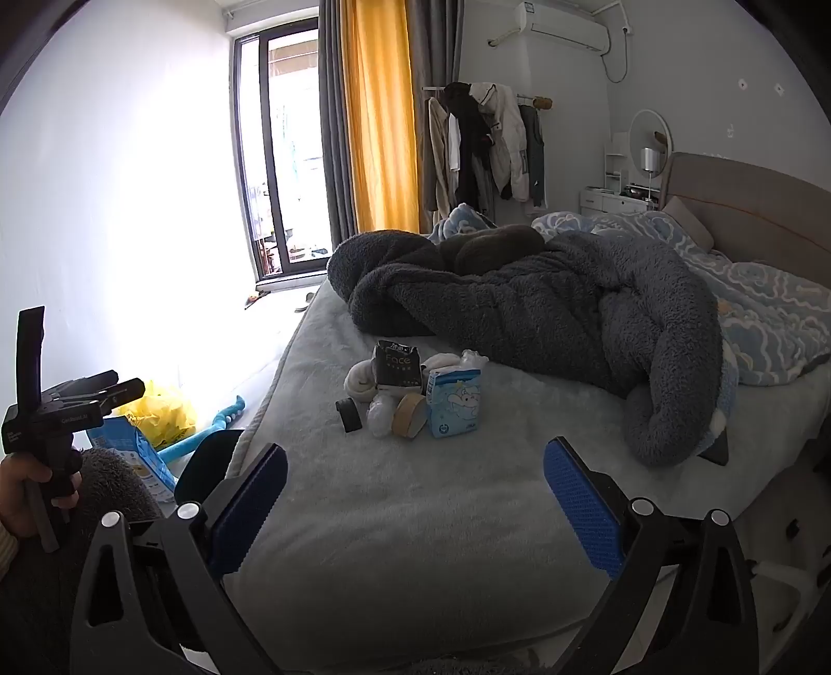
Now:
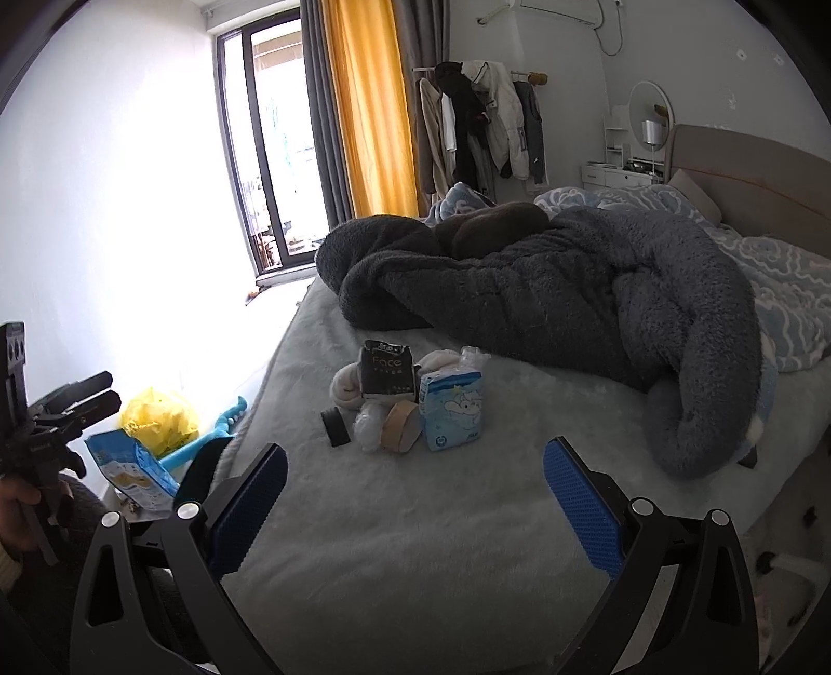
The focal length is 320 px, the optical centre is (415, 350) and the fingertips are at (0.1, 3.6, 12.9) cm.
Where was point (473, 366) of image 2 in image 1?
[474, 366]
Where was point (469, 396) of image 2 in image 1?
[469, 391]
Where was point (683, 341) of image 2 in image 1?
[653, 348]
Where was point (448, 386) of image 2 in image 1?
[452, 381]
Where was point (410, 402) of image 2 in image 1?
[418, 394]
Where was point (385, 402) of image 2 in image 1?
[395, 394]
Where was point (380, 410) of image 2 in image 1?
[391, 401]
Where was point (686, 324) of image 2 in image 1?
[657, 334]
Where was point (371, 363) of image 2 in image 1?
[384, 359]
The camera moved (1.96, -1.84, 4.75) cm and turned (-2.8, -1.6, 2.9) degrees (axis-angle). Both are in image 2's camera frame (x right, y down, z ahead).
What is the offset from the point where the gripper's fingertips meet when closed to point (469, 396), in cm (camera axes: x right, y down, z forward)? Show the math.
In image 1: (469, 391)
Lens distortion: small
Without the rotation = (469, 391) rotated by (2.8, 1.6, -2.9) degrees = (480, 372)
Shift in y = 372 - 396 = -24 px
Pixels from centre = 372 - 350 = 22 px
Depth = (focal length * move down - pixels from centre * move ahead) / shift = (320 * (-1.84) - 22 * 4.75) / (-24) = (-588.8 - 104.5) / (-24) = -693.3 / (-24) = 28.9 cm
Right of the camera ~ 5.0 cm
Down from the camera ~ 4.3 cm
Offset = (right, down, depth) - fingertips = (5.0, 4.3, 28.9) - (0.1, 3.6, 12.9) = (4.9, 0.7, 16.0) cm
If I closed now, would that point be between the fingertips? no
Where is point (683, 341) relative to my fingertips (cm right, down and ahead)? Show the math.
In image 1: (653, 348)
Lens distortion: too large to triangulate
Depth by eye ~ 19.7 cm
Right of the camera ~ 22.5 cm
Down from the camera ~ -0.7 cm
Offset = (right, down, depth) - fingertips = (22.5, -0.7, 19.7) - (0.1, 3.6, 12.9) = (22.4, -4.3, 6.8) cm
If I closed now, would that point be between the fingertips? no
